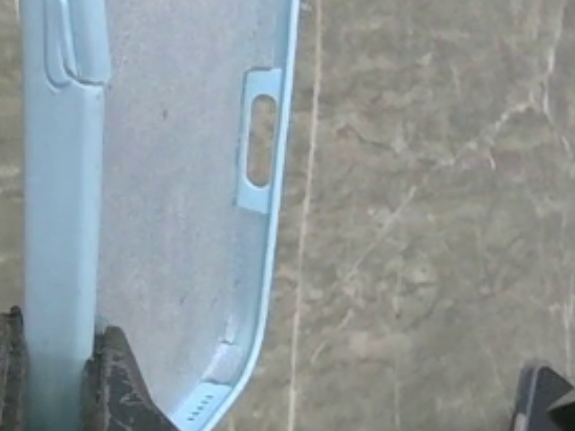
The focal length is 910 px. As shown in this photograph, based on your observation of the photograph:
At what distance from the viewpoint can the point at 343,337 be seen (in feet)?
1.736

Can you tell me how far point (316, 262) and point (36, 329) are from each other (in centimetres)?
41.5

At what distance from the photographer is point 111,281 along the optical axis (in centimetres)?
14.5

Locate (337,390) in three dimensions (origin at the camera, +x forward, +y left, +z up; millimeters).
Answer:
(515, -25, -97)

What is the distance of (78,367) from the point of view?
11.7cm

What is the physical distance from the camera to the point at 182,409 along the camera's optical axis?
0.181 metres

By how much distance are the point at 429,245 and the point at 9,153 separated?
0.932ft

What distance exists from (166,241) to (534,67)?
2.001 ft

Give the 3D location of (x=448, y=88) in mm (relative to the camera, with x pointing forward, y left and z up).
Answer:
(654, -106, 86)

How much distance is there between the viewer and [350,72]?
0.596 meters

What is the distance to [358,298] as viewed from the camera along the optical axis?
1.785 feet

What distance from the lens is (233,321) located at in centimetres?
19.3

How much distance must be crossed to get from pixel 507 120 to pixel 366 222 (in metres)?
0.174

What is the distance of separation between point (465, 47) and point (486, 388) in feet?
0.797

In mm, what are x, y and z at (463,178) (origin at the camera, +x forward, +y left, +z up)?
(635, -112, 24)

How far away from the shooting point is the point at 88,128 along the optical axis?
0.368ft

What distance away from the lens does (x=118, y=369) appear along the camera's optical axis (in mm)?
115
